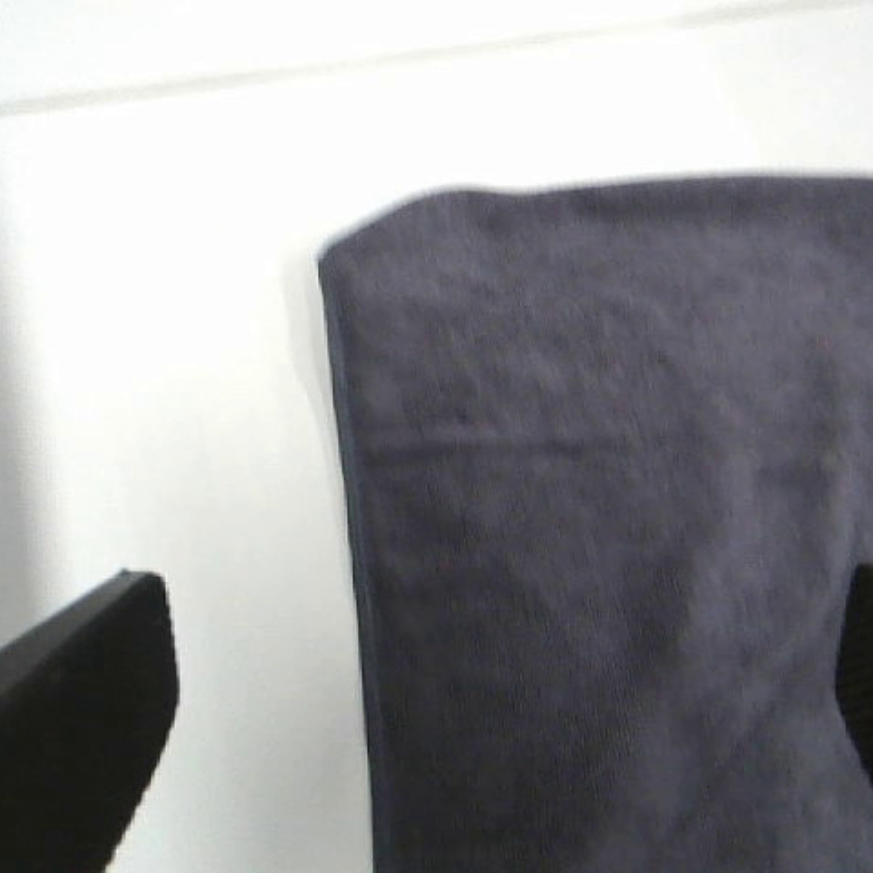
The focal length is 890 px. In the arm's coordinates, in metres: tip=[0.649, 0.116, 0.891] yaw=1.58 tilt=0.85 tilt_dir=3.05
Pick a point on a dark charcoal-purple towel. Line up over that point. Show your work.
Dark charcoal-purple towel: at (642, 410)
Spot straight below the gripper: (428, 761)
Gap right in the image: about 0.074 m
Gap up in the image: about 0.122 m
Image right, in the arm's axes = (cos(yaw), sin(yaw)) = (cos(1.58), sin(1.58)) = (-0.009, 1.000)
Image up, in the arm's axes = (-sin(yaw), cos(yaw)) = (-1.000, -0.009)
Move = gap right * image right + gap up * image up = 0.074 * (-0.009, 1.000) + 0.122 * (-1.000, -0.009) = (-0.123, 0.073) m
Goal = tip + move = (0.649, 0.116) + (-0.123, 0.073) = (0.526, 0.189) m
Distance to move = sqrt((-0.123)^2 + 0.073^2) = 0.143 m
Already lined up (within 0.02 m)? 0.143 >= 0.02, so no
